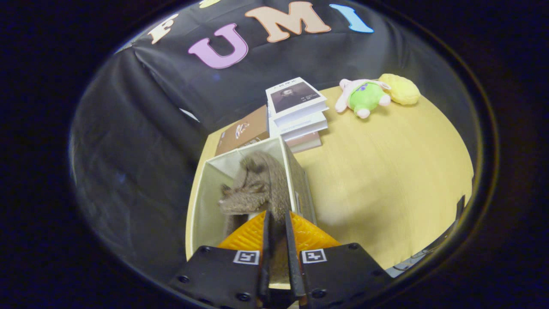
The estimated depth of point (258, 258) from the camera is 6.1 cm.
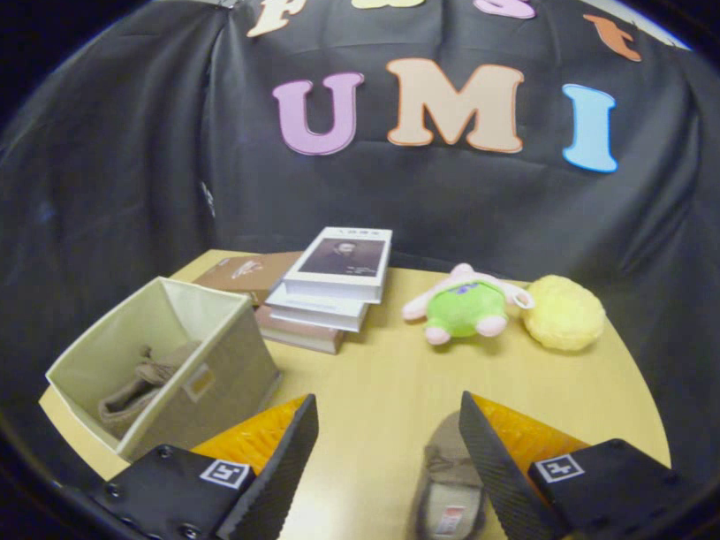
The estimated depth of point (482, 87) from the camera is 56.6 cm.
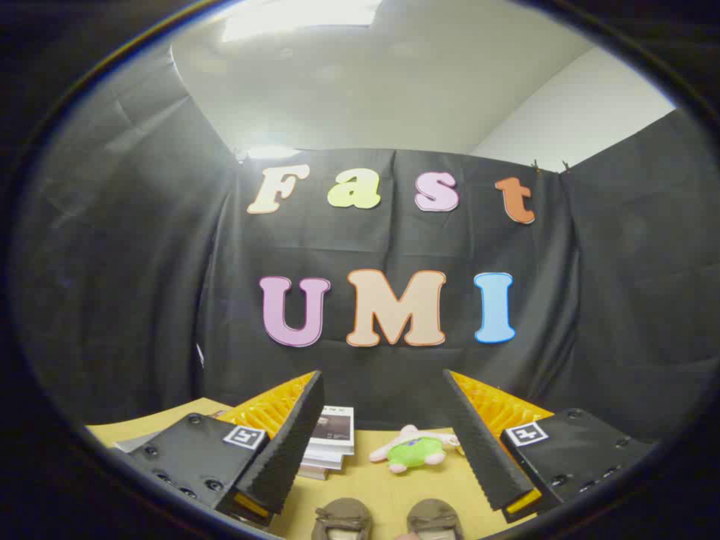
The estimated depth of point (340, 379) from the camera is 84.2 cm.
